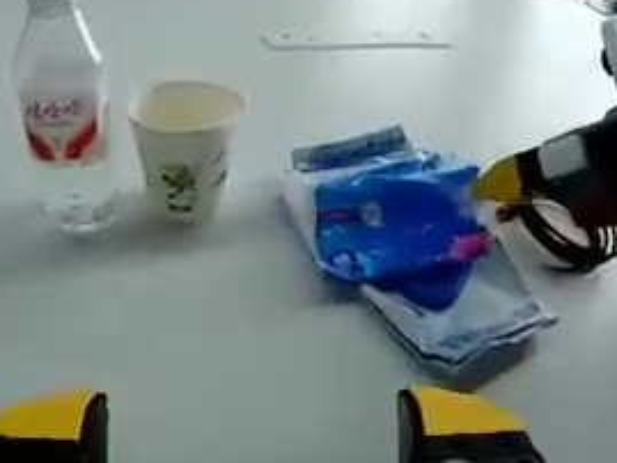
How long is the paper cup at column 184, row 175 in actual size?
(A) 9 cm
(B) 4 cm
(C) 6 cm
A
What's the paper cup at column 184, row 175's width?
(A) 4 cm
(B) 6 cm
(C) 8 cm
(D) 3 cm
B
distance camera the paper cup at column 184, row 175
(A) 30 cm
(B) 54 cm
A
